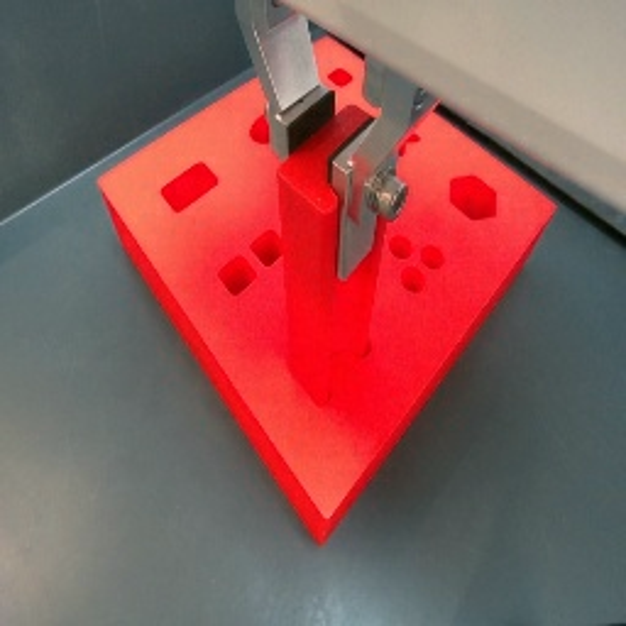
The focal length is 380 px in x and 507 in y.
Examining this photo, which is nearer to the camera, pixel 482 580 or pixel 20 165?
pixel 482 580

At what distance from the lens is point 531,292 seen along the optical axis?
0.288 meters

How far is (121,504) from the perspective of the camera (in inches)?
8.47

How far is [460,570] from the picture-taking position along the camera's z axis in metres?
0.204

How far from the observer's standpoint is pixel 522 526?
0.215 m

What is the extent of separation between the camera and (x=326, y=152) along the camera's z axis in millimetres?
131

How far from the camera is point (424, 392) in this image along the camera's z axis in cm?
20.3

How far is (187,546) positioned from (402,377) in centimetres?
13.5

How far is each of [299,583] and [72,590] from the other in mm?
118

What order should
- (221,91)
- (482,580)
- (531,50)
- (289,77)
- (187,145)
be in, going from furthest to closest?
(221,91)
(187,145)
(482,580)
(289,77)
(531,50)

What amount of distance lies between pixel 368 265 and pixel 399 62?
0.286 feet

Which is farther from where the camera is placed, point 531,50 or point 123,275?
point 123,275

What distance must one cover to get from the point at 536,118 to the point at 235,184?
0.716 ft

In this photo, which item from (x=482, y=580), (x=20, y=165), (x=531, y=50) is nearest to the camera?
(x=531, y=50)

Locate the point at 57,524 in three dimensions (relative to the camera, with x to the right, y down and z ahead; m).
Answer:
(-0.138, 0.088, 0.210)

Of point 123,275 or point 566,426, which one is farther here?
point 123,275

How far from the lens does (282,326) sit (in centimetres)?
21.2

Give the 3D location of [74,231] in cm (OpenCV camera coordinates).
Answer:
(-18.7, -5.0, 30.7)

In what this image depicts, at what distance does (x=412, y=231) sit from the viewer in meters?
0.245

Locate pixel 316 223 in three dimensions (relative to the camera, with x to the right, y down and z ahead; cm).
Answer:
(0.3, -2.2, 12.4)

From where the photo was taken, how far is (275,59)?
4.81 inches

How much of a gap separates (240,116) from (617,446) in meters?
0.307

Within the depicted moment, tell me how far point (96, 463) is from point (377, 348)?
17.3cm
